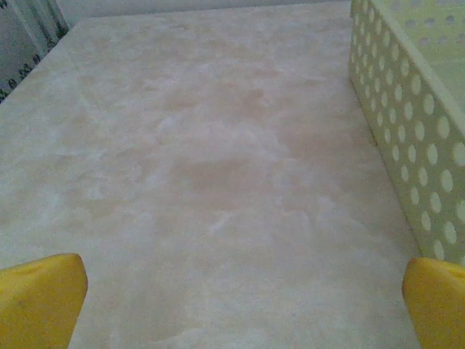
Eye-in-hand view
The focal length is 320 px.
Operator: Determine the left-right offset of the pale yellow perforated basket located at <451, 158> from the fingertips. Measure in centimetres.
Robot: right: 7.8 centimetres
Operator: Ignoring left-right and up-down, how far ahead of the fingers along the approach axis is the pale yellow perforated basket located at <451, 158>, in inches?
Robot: 1.5 inches
